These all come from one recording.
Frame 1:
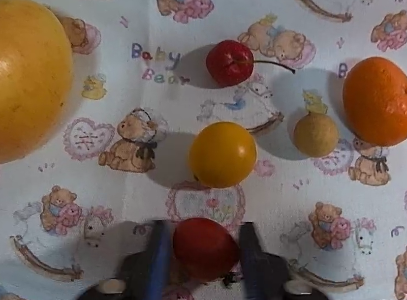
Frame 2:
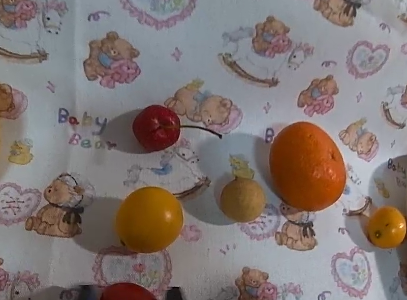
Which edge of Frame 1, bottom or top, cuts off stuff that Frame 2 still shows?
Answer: Top
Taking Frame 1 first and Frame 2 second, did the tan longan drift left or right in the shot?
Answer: Left
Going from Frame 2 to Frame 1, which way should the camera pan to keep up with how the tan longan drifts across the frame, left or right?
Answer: Right
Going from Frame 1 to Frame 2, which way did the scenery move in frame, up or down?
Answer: Down
